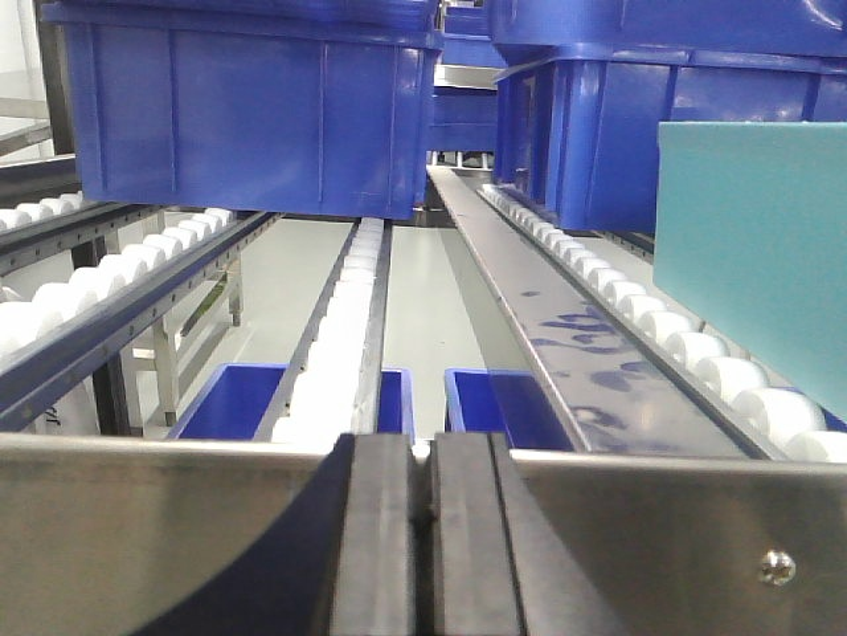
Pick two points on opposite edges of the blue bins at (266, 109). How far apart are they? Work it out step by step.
Physical span ≈ 31.8 cm
Opposite edges: (72, 109), (430, 109)
Span in the image = 430 - 72 = 358 px
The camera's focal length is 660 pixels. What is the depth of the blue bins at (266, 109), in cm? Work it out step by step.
Depth = focal length · physical span / span in the image = 660 · 31.8 / 358 = 58.6 cm
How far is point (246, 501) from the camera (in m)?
0.149
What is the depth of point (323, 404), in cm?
24.7
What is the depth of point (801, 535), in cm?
14.6
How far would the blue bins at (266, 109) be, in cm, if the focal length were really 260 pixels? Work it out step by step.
Depth = focal length · physical span / span in the image = 260 · 31.8 / 358 = 23.1 cm
